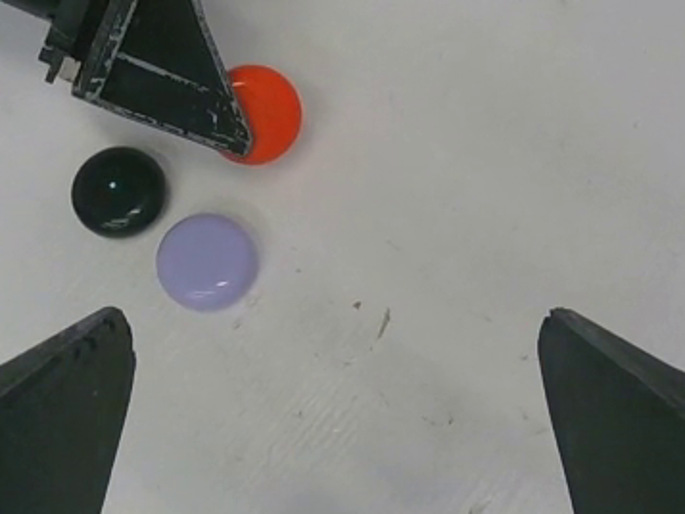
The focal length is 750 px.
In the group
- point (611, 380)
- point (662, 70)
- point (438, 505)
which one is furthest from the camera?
point (662, 70)

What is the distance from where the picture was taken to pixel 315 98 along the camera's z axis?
412mm

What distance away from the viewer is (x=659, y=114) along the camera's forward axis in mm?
402

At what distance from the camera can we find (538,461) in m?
0.356

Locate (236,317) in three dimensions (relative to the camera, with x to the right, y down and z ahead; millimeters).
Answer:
(-53, 30, 379)

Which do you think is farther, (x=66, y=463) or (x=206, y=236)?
(x=206, y=236)

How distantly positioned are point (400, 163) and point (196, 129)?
0.114 m

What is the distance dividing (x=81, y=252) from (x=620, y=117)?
0.297 m

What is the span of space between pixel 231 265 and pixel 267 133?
6.8cm

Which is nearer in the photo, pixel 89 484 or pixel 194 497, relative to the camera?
pixel 89 484

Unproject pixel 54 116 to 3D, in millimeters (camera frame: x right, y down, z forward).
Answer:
(-161, -79, 414)

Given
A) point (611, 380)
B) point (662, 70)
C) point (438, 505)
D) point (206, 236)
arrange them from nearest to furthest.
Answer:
point (611, 380), point (438, 505), point (206, 236), point (662, 70)

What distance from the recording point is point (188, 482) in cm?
35.8

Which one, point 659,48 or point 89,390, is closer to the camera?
point 89,390

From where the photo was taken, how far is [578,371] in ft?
0.420

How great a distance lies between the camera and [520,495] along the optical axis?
35.2 cm

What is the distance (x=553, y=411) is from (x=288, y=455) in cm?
23.6

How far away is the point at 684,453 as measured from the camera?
0.090m

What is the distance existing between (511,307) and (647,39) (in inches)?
6.93

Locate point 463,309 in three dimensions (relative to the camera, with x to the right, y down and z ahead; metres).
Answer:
(0.061, 0.026, 0.376)

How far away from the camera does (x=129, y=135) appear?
1.343 ft

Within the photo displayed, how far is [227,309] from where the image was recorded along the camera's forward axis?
380 millimetres

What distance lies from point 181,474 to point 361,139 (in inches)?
7.66
